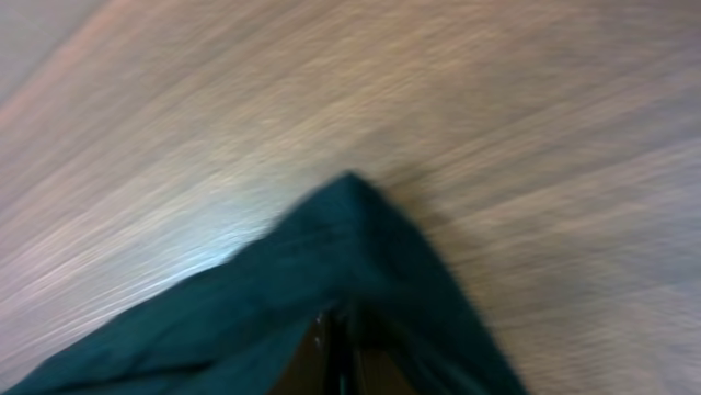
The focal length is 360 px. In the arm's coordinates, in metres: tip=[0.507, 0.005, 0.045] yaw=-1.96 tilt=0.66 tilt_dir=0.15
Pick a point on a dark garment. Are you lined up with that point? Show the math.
Dark garment: pixel (344, 261)
Spot straight below the gripper: (396, 297)
Gap right in the image: about -0.022 m
Gap up in the image: about 0.015 m
Image right, in the arm's axes = (cos(yaw), sin(yaw)) = (cos(-1.96), sin(-1.96)) = (-0.379, -0.925)
Image up, in the arm's axes = (-sin(yaw), cos(yaw)) = (0.925, -0.379)
Move = gap right * image right + gap up * image up = -0.022 * (-0.379, -0.925) + 0.015 * (0.925, -0.379) = (0.022, 0.015) m
Goal = tip + move = (0.507, 0.005) + (0.022, 0.015) = (0.529, 0.020) m
Length of the move = sqrt(0.022^2 + 0.015^2) = 0.027 m
Lined up (within 0.02 m)? 0.027 >= 0.02, so no
